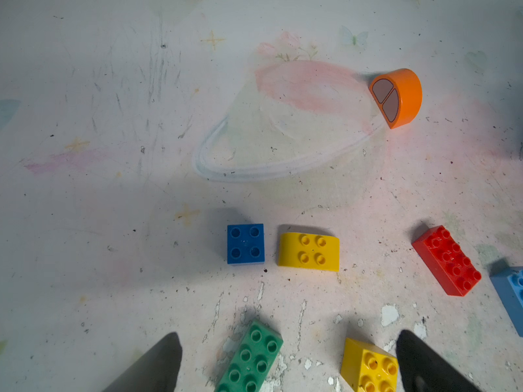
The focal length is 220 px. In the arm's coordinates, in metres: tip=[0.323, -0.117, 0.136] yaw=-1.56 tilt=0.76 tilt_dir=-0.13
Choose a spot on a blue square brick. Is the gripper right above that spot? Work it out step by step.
Blue square brick: pixel (245, 243)
Going straight down, the gripper lands at: (270, 302)
Offset right in the image ≈ -0.025 m
Offset up in the image ≈ 0.048 m
Image right, in the arm's axes = (cos(yaw), sin(yaw)) = (cos(-1.56), sin(-1.56)) = (0.011, -1.000)
Image up, in the arm's axes = (-sin(yaw), cos(yaw)) = (1.000, 0.011)
Move = offset right × image right + offset up × image up = -0.025 × (0.011, -1.000) + 0.048 × (1.000, 0.011) = (0.048, 0.026) m
New position = tip + move = (0.323, -0.117) + (0.048, 0.026) = (0.371, -0.091) m
Distance to move = √(0.048² + 0.026²) = 0.055 m
Lined up (within 0.02 m)? 0.055 ≥ 0.02, so no
